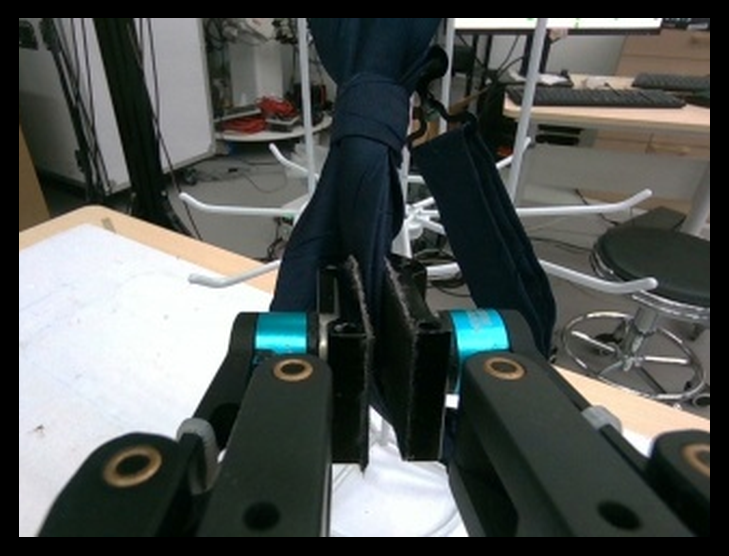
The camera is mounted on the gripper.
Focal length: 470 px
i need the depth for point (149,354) It's about 42.4 cm away.
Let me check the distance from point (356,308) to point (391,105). Looks like 4.9 cm.
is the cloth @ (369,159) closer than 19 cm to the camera yes
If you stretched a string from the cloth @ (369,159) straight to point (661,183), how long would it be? Estimated: 189.0 cm.
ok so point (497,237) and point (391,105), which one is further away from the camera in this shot Point (497,237) is farther.
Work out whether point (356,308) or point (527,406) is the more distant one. Point (356,308) is farther.
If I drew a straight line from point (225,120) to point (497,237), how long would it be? 300.8 cm
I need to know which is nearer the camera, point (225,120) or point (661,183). That's point (661,183).
